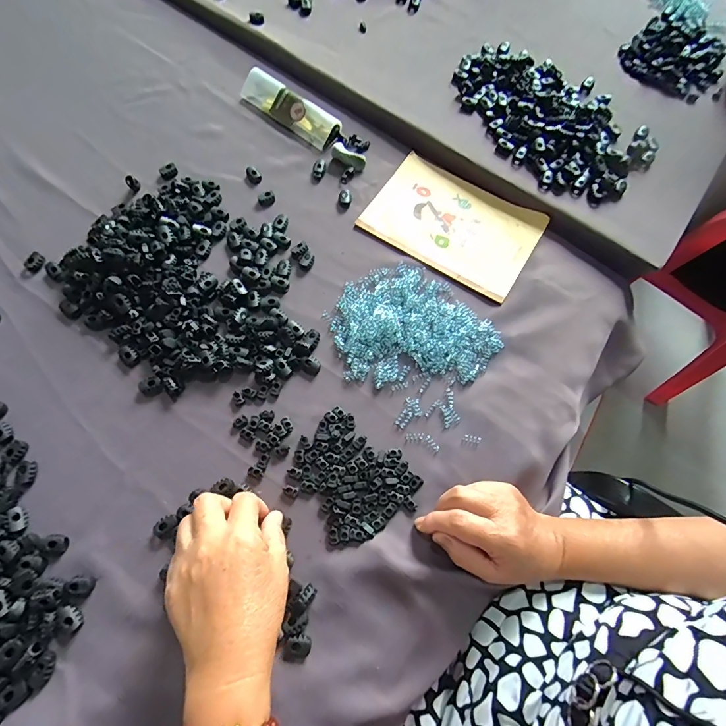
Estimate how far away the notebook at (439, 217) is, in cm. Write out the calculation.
Opposite edges: (384, 185), (527, 262)
Actual span ≈ 20.8 cm
Span in the image = √((527 - 384)² + (262 - 185)²) = 162 px
Focal length ≈ 400 px
Distance from the camera = focal length × actual span / span in the image = 400 × 20.8 / 162 = 51.4 cm
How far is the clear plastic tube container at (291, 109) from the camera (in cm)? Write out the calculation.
Opposite edges: (245, 79), (335, 139)
Actual span ≈ 14.9 cm
Span in the image = √((335 - 245)² + (139 - 79)²) = 108 px
Distance from the camera = focal length × actual span / span in the image = 400 × 14.9 / 108 = 55.2 cm
